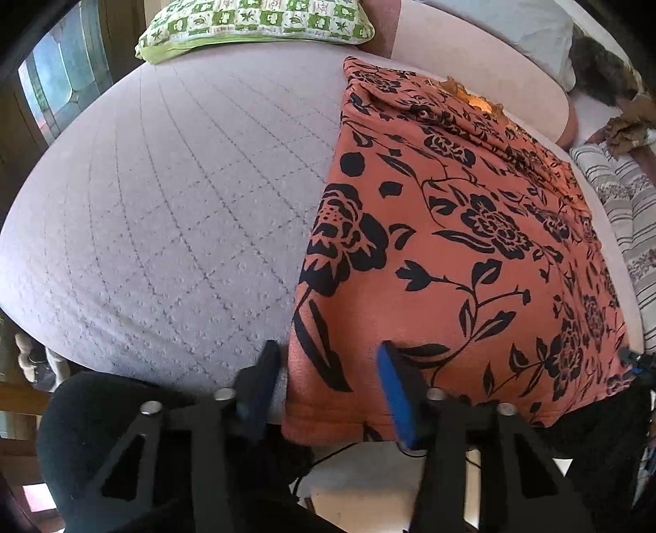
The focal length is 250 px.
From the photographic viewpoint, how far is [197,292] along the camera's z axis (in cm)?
13.2

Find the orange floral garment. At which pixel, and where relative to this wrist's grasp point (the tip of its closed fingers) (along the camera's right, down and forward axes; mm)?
[471, 229], offset (111, -76, 41)

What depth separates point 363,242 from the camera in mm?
151

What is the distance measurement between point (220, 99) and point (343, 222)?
227 millimetres

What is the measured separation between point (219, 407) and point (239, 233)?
0.11 m

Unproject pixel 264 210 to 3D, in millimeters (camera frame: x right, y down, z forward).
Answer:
(-42, -47, 161)

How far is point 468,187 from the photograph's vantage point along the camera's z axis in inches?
7.93

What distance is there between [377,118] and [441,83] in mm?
285

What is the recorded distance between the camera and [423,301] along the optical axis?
138mm

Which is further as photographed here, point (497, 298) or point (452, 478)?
point (497, 298)

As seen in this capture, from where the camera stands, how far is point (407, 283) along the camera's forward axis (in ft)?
0.47

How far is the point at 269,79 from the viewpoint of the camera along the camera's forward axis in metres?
0.25

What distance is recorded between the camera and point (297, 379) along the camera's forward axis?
11.3 cm

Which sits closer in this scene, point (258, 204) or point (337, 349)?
point (337, 349)

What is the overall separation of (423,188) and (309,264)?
0.12 metres

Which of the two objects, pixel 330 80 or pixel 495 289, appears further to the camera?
pixel 330 80

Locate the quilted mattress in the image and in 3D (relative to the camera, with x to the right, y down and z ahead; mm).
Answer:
(163, 204), at (-121, -57, 153)

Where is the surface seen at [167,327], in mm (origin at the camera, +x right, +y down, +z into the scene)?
(-91, 26, 122)

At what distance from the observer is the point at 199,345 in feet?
0.40
